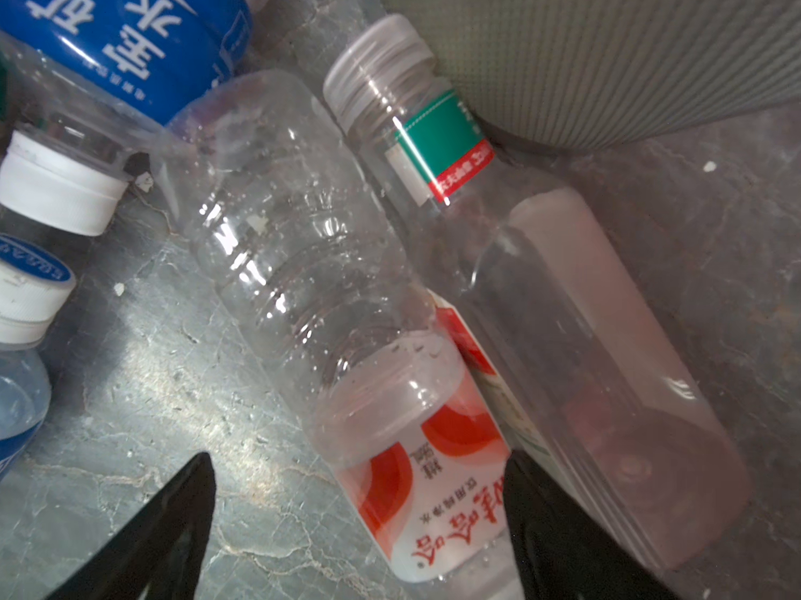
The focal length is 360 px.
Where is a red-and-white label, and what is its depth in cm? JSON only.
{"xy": [426, 491], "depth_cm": 11.3}
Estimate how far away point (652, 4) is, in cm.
8.0
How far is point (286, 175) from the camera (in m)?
0.108
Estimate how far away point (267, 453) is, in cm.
16.8
